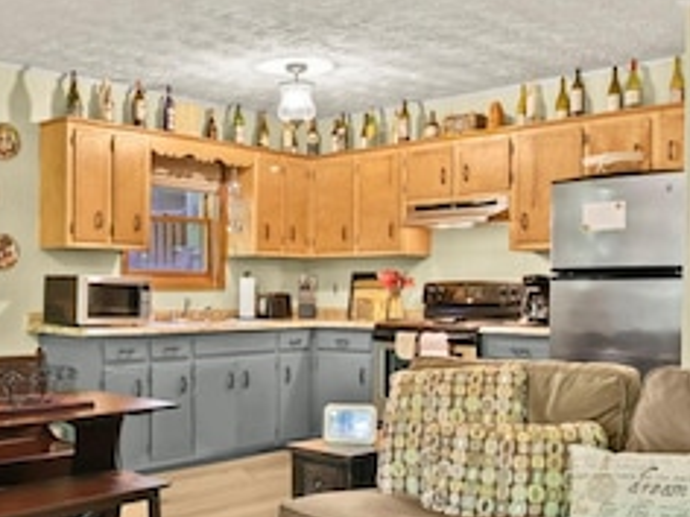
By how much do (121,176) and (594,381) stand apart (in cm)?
377

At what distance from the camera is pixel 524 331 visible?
19.5ft

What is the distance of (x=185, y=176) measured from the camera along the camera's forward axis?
6.76 metres

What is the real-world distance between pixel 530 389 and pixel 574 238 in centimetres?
255

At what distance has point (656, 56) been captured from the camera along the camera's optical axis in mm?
5862

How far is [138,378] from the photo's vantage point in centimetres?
566

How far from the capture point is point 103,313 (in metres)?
5.79

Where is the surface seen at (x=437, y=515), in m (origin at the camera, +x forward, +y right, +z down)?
(2.81, 0.25, 0.74)

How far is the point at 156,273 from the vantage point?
21.9 feet

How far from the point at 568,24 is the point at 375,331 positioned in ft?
7.89

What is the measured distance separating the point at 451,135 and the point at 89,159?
242cm

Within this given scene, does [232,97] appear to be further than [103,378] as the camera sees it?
Yes

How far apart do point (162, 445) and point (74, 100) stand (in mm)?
2170

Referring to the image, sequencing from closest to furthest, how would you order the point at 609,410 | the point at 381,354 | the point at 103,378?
the point at 609,410
the point at 103,378
the point at 381,354

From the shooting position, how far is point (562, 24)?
16.9 feet

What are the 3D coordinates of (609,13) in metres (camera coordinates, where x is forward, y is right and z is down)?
(4.95, 1.25, -1.18)

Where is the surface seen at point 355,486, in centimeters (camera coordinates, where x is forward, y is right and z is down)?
(362, 3, 85)

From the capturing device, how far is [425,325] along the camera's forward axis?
20.7 ft

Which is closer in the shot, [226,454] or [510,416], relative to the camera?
[510,416]

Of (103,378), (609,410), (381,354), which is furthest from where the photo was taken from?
(381,354)

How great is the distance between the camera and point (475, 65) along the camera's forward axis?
19.7 feet

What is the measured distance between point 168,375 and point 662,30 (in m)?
3.32

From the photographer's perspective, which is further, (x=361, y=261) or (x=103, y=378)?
(x=361, y=261)
